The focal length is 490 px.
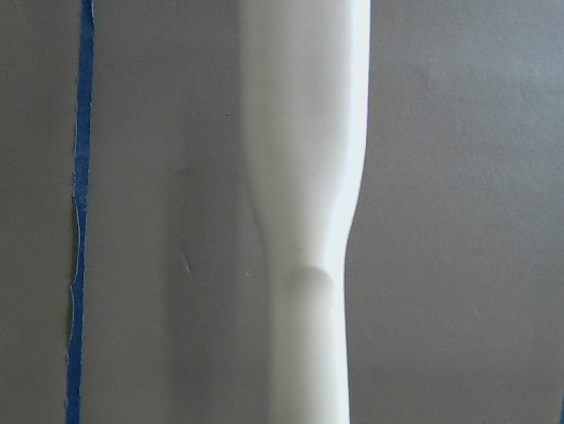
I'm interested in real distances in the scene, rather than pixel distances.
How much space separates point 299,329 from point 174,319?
262 mm

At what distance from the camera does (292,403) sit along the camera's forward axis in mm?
123

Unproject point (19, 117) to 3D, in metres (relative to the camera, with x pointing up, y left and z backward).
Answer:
(0.065, 0.180, -0.331)

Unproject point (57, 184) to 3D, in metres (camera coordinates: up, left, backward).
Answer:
(0.019, 0.158, -0.341)

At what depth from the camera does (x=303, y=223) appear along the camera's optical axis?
0.425 ft

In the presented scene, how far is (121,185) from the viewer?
1.145 ft

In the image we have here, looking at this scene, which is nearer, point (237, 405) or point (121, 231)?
point (121, 231)

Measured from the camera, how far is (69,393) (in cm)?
36.2

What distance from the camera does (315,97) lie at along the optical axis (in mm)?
131

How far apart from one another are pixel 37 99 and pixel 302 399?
298 millimetres

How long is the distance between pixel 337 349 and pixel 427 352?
0.308 meters

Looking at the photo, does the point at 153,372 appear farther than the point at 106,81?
Yes

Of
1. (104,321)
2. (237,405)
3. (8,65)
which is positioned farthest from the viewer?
(237,405)

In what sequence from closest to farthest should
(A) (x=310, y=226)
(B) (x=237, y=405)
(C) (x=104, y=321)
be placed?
1. (A) (x=310, y=226)
2. (C) (x=104, y=321)
3. (B) (x=237, y=405)

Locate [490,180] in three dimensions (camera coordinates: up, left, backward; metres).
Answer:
(0.025, -0.164, -0.397)

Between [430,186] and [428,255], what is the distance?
0.054 metres

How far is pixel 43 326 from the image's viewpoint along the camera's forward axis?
1.157 feet

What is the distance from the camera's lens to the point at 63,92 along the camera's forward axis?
334mm

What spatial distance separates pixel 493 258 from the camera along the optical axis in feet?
1.334

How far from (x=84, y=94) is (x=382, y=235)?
24.2cm

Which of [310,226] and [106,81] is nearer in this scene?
[310,226]

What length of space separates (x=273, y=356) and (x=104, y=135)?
26.3 centimetres

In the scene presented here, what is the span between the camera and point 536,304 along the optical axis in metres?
0.419
